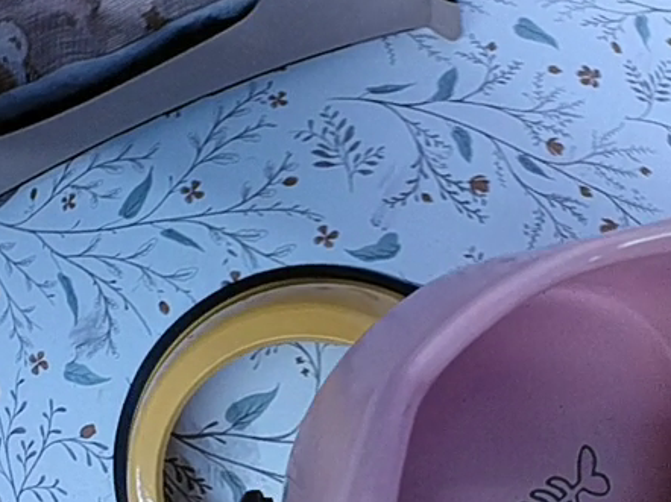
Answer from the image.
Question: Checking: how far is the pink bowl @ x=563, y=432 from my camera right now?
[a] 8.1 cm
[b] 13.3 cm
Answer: [b] 13.3 cm

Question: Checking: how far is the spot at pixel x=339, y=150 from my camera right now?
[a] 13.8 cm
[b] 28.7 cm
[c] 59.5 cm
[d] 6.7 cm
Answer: [b] 28.7 cm

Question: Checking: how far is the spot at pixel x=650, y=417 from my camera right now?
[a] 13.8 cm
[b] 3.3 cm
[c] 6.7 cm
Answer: [a] 13.8 cm

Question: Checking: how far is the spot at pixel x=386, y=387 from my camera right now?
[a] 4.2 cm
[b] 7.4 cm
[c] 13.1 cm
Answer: [b] 7.4 cm

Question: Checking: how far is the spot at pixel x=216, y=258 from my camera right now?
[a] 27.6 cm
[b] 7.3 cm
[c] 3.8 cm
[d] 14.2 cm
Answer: [a] 27.6 cm

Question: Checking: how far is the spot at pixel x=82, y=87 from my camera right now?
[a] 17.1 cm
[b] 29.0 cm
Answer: [b] 29.0 cm

